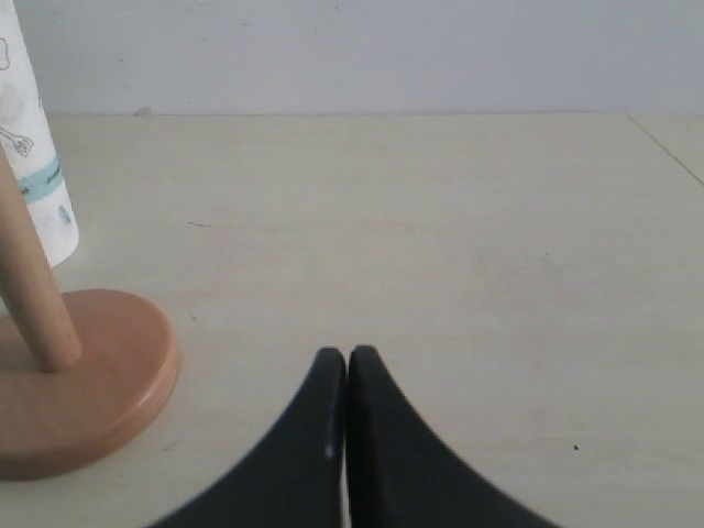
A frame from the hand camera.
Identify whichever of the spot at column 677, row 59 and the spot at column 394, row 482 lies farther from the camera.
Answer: spot at column 677, row 59
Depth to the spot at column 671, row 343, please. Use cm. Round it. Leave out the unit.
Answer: 35
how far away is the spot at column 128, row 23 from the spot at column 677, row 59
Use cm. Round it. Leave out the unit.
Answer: 62
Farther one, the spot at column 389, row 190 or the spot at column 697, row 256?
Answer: spot at column 389, row 190
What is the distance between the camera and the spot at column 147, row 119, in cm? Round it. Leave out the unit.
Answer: 65
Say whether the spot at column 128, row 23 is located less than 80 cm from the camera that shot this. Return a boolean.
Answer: true
